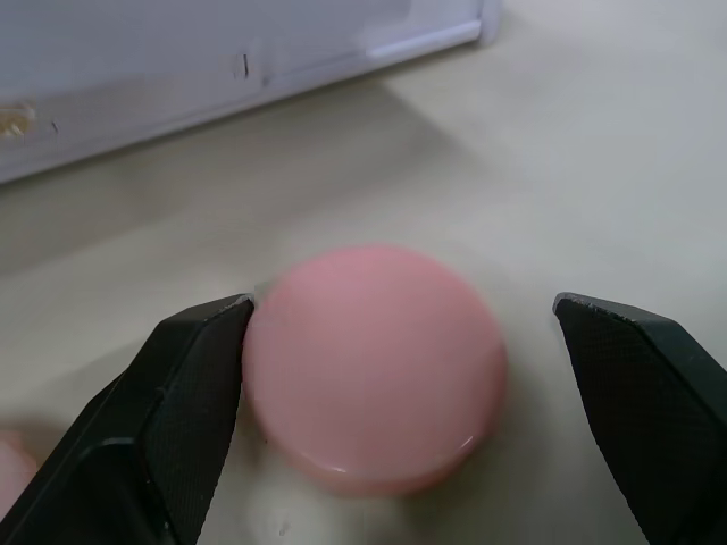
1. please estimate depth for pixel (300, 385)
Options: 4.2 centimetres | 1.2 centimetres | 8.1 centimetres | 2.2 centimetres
8.1 centimetres
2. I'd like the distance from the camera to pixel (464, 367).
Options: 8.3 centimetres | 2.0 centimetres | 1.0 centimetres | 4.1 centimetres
8.3 centimetres
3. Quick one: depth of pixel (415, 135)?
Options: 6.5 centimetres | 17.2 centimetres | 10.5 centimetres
17.2 centimetres
